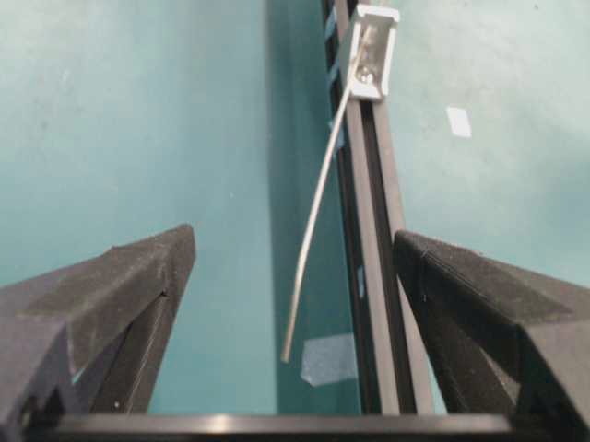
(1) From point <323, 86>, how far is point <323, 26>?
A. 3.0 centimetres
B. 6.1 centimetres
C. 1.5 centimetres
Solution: A
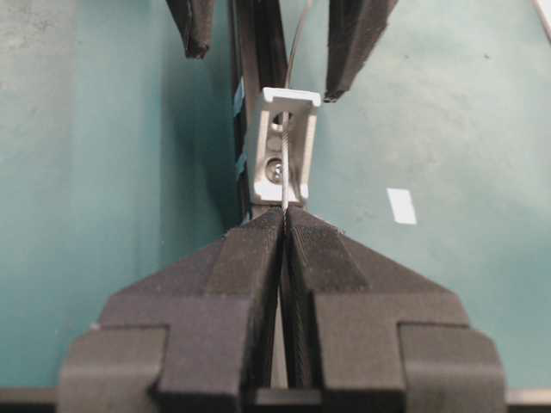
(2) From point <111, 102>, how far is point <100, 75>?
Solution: 1.6 centimetres
